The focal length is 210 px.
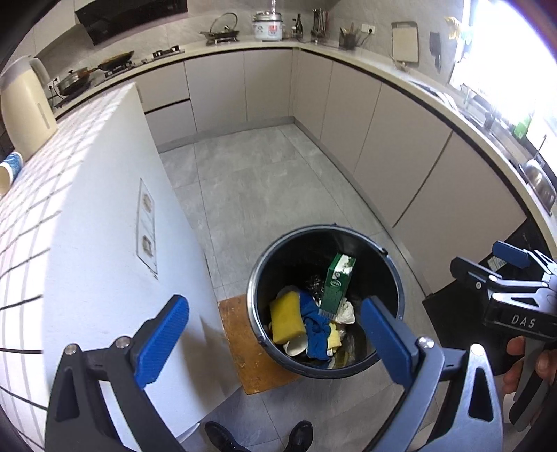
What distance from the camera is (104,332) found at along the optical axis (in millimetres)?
139

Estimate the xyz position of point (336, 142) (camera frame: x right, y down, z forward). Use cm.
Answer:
(44.7, -65.0, 129.5)

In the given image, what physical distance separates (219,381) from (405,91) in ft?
4.108

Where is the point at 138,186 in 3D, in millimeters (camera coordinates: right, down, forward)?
(-254, -97, 341)

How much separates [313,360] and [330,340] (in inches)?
2.10

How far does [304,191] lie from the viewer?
132.0 cm

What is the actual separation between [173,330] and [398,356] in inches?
3.99

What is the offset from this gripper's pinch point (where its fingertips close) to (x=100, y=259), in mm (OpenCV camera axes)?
(-183, -10, 43)

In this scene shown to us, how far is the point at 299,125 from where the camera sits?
1.704m

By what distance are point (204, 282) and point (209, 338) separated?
0.919 ft

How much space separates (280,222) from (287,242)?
2.802 ft

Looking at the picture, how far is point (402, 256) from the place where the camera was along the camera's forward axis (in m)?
1.069

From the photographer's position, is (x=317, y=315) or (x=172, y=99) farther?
(x=172, y=99)

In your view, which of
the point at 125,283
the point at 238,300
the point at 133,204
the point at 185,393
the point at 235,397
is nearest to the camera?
the point at 125,283

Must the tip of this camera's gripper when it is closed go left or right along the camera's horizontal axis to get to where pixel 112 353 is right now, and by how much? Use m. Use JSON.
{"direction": "left", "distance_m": 0.059}

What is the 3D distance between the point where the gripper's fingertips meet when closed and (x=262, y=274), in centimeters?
18.2

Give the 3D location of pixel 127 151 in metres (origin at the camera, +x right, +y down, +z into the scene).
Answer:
(-0.262, -0.157, 0.300)

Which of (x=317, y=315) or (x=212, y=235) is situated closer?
(x=317, y=315)

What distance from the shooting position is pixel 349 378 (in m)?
0.743

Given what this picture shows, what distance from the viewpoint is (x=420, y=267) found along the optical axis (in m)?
0.919

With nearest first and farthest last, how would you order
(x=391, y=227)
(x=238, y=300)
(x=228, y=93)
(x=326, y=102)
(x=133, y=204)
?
(x=133, y=204), (x=238, y=300), (x=391, y=227), (x=326, y=102), (x=228, y=93)

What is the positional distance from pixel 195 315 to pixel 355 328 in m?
0.388

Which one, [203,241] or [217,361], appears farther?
[203,241]

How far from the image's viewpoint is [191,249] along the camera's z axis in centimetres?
73.8

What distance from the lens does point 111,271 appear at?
19.2cm

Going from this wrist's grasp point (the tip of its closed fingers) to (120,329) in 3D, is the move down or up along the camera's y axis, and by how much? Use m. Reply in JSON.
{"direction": "down", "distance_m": 0.064}

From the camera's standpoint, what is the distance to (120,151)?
26.8 cm
